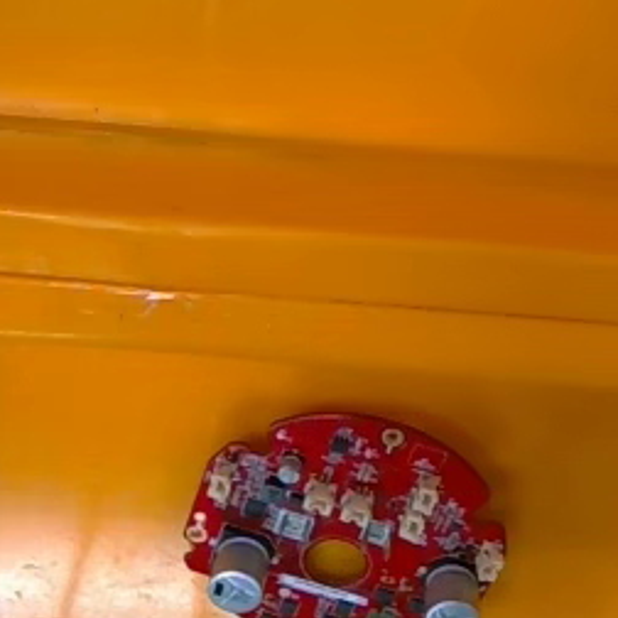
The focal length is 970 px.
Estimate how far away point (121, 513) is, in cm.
29.2
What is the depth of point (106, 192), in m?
0.213
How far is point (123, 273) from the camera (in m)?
0.203
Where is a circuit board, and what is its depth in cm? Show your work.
Position in the image: (388, 508)
Endpoints: (198, 496), (498, 571)
Apparent size = sqrt((498 - 198)^2 + (571 - 496)^2) = 309 px
Physical size: about 9.0 cm
Distance = focal length * physical size / apparent size = 970 * 9.0 / 309 = 28.3 cm
